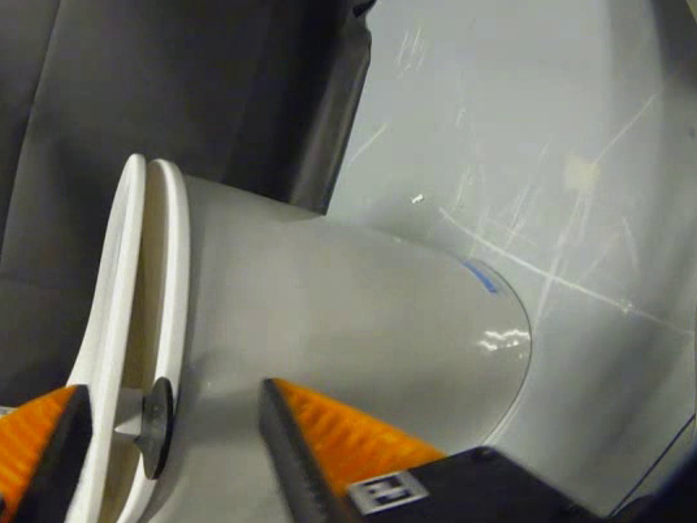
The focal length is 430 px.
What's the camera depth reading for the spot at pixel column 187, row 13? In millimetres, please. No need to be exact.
548
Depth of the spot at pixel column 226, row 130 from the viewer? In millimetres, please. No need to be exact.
654
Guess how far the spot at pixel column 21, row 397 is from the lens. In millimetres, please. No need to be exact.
622
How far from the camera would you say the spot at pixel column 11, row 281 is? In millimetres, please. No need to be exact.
545
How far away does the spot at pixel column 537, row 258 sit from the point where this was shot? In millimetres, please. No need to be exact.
406
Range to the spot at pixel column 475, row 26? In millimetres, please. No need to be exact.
493
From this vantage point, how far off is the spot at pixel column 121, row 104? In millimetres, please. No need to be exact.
547
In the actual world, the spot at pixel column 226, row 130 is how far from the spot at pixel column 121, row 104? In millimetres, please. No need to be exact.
182
